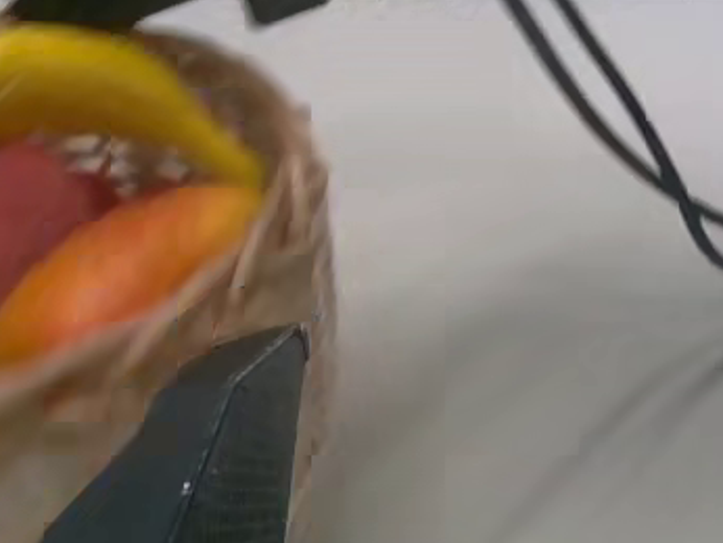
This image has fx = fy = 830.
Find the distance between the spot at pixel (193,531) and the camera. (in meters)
0.065 m
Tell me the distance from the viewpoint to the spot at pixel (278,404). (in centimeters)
9.1 cm
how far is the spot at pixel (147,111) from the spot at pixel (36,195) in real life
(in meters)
0.038 m
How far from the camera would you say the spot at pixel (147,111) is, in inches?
9.0 in
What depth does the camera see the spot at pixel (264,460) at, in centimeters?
8.4 cm
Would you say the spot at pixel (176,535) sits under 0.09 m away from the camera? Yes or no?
Yes
